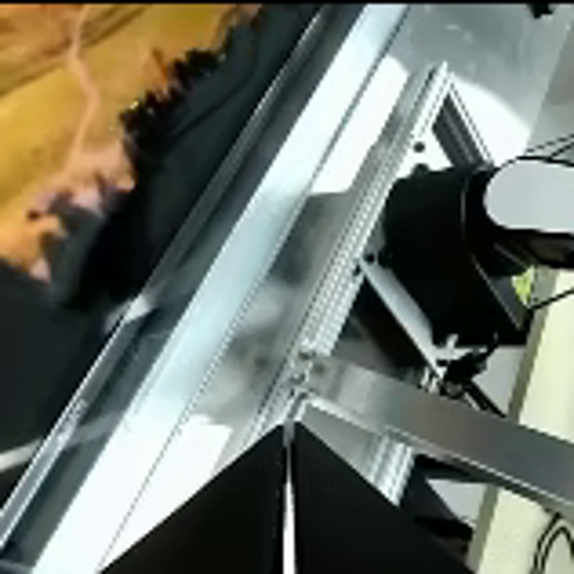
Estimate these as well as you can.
(1) For this image, determine the depth of pixel x=546, y=52. [centimetres] Leave out the unit.
Solution: 100.9
(2) I want to know how far pixel x=437, y=74 is from the camera. [centimetres] Leave out the unit.
Solution: 77.9
(3) How far is pixel x=197, y=328 to pixel x=263, y=56? [centimetres] Leave out the unit.
Solution: 21.9
(4) What's the straight distance from pixel x=503, y=285 over to pixel x=546, y=52? [centimetres] Leave out the unit.
Solution: 45.2
(5) Range to pixel x=197, y=328? [centimetres] Leave out the unit.
Solution: 54.7
(6) Under 40 centimetres from the camera, pixel x=263, y=56? Yes or no?
Solution: No
(7) Depth reading at pixel x=67, y=89? [centimetres] Leave out the unit.
Solution: 51.5
